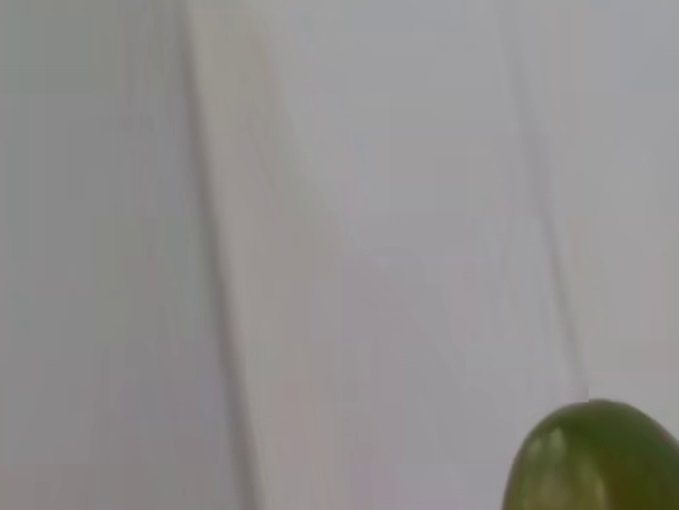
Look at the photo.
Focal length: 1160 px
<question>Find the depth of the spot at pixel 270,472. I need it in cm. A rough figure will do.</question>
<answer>138 centimeters</answer>
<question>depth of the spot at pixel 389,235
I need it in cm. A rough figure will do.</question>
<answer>93 centimeters</answer>
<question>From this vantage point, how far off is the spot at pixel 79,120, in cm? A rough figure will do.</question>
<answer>149 centimeters</answer>
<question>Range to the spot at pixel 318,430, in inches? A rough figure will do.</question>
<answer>47 inches</answer>
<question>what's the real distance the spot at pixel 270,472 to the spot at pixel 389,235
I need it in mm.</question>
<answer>546 millimeters</answer>
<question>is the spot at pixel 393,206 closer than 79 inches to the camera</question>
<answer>yes</answer>
